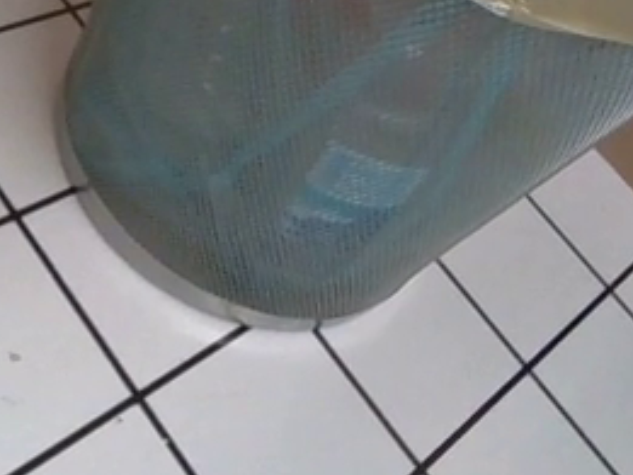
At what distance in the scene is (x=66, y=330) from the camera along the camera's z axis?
419mm

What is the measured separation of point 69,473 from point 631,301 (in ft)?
1.206

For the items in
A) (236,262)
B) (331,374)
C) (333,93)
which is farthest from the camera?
(331,374)

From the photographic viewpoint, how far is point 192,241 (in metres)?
0.426

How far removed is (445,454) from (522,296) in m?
0.122

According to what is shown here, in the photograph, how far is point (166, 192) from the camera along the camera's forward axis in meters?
0.416

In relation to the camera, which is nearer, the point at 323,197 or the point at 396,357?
the point at 323,197

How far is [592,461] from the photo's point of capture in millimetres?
527

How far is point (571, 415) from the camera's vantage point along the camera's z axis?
1.763ft

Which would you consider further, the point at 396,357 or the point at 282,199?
the point at 396,357

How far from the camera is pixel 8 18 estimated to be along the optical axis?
0.490 metres

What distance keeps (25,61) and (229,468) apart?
0.227 meters

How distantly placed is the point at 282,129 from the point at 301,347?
0.499 ft

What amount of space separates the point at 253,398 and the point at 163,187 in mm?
106

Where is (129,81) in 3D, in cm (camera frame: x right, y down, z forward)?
(-7.9, -6.6, 39.5)

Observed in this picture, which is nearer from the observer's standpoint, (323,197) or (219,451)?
(323,197)

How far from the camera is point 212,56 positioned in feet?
1.150

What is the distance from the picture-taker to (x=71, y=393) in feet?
1.333

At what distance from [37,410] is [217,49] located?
0.548 feet

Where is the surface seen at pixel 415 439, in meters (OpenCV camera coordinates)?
(0.046, 0.095, 0.481)

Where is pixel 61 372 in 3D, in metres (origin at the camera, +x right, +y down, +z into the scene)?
(-0.108, 0.057, 0.409)

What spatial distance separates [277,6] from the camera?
1.044 ft

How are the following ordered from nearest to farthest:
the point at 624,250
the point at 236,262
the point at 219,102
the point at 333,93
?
the point at 333,93 → the point at 219,102 → the point at 236,262 → the point at 624,250
